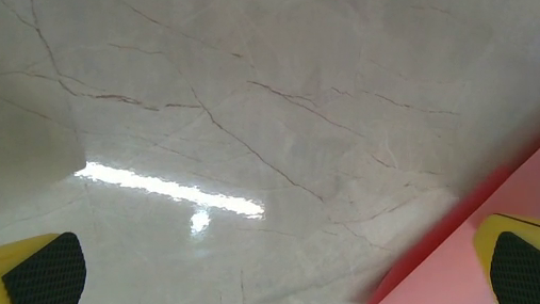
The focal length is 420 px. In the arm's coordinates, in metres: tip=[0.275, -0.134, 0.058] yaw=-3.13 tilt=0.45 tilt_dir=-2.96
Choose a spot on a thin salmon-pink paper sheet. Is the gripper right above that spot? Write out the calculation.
Thin salmon-pink paper sheet: pixel (434, 292)
Where the gripper would land: (225, 165)
Gap right in the image ≈ 0.082 m
Gap up in the image ≈ -0.075 m
Image right, in the arm's axes = (cos(yaw), sin(yaw)) = (cos(-3.13), sin(-3.13)) = (-1.000, -0.012)
Image up, in the arm's axes = (-sin(yaw), cos(yaw)) = (0.012, -1.000)
Move = gap right × image right + gap up × image up = 0.082 × (-1.000, -0.012) + (-0.075) × (0.012, -1.000) = (-0.083, 0.074) m
Target = tip + move = (0.275, -0.134) + (-0.083, 0.074) = (0.192, -0.060) m
Distance to move = √((-0.083)² + 0.074²) = 0.111 m
Lined up (within 0.02 m)? 0.111 ≥ 0.02, so no
